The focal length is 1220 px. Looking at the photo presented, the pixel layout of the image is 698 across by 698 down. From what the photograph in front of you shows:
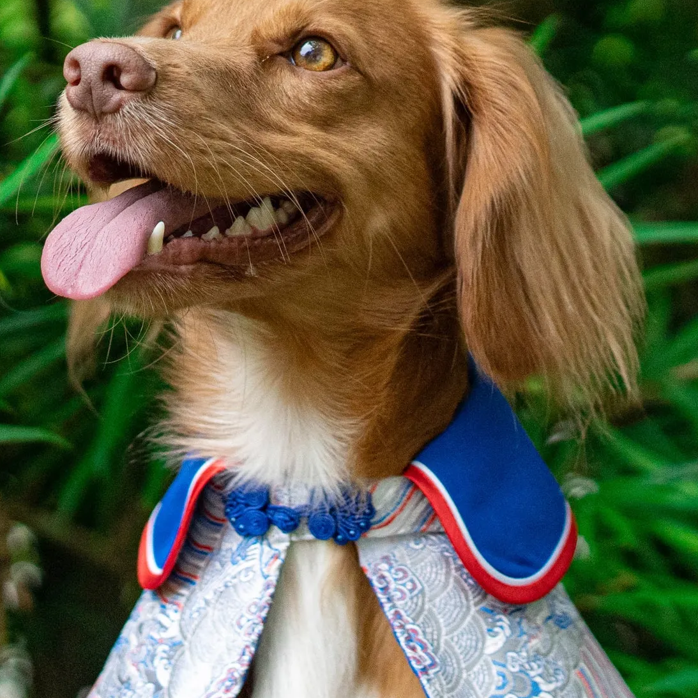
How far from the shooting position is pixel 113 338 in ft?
8.01

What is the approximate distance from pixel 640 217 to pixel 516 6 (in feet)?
1.89

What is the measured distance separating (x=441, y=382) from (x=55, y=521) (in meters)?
1.28

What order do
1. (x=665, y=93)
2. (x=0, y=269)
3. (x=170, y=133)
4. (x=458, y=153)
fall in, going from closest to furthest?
(x=170, y=133) < (x=458, y=153) < (x=0, y=269) < (x=665, y=93)

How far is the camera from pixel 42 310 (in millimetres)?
2494

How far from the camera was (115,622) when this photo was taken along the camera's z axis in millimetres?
2730

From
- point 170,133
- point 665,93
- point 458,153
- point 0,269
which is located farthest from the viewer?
point 665,93

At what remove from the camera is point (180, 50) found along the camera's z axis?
1.46m

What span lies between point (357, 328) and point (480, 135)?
31cm

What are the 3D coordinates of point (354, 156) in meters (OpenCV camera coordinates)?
(0.01, -0.25, 1.57)

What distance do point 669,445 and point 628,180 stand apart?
0.65 meters

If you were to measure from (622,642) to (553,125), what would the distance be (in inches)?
55.4

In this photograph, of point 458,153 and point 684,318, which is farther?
point 684,318

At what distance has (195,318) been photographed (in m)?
1.80

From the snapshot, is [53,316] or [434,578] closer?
[434,578]

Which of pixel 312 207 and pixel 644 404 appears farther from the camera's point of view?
pixel 644 404

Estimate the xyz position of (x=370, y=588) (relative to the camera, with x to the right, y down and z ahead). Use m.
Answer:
(0.03, 0.32, 1.64)

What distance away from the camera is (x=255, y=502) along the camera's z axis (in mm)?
1661

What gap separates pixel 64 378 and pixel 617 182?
1.32 m

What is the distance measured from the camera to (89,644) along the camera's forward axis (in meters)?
2.71

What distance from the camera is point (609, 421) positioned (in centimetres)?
274

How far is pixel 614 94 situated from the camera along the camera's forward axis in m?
2.89

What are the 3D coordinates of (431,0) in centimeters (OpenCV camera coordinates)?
(12, -51, 181)
